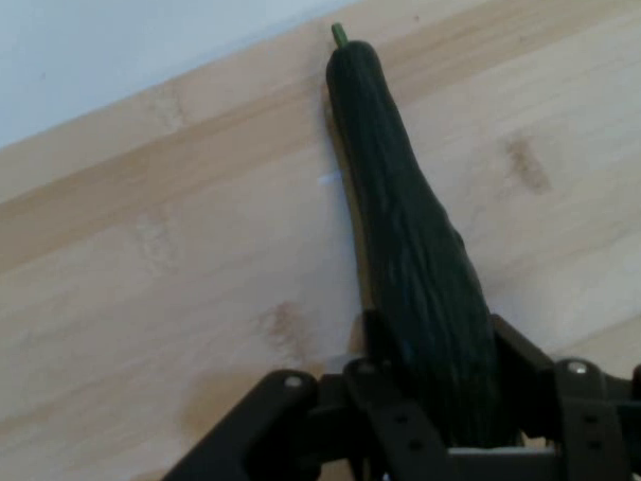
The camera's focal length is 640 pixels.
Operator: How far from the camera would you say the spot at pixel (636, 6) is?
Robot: 23.4 centimetres.
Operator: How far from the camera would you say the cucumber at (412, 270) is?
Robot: 16.5 centimetres.
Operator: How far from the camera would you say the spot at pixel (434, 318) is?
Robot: 15.7 centimetres.
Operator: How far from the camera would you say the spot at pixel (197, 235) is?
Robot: 22.2 centimetres.
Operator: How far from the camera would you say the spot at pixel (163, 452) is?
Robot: 20.7 centimetres.
